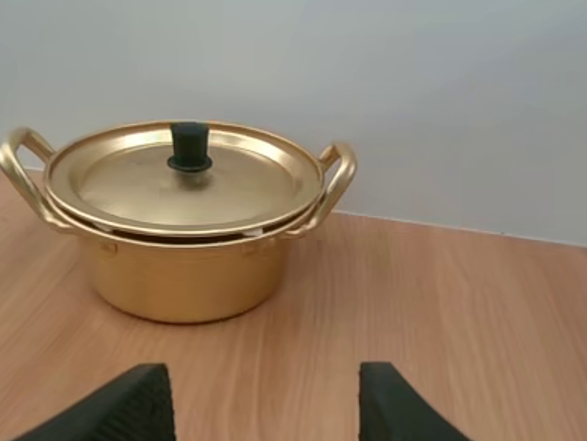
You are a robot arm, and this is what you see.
The spot at pixel <545, 201> sits 47.0 cm from the camera.
The distance from the camera to the spot at pixel <47, 255> is 40.9 cm.
Depth comparison of the spot at pixel <190, 399> and the spot at pixel <151, 130>: the farther is the spot at pixel <151, 130>.
The scene depth at the spot at pixel <218, 382> is 31.5 cm.
From where the picture was taken, the spot at pixel <162, 346> is about 33.6 cm away.
Straight-line distance, the spot at pixel <218, 382> to the spot at pixel <151, 130>: 19.0 cm.
From where the picture was taken, the spot at pixel <390, 169> is about 47.6 cm away.
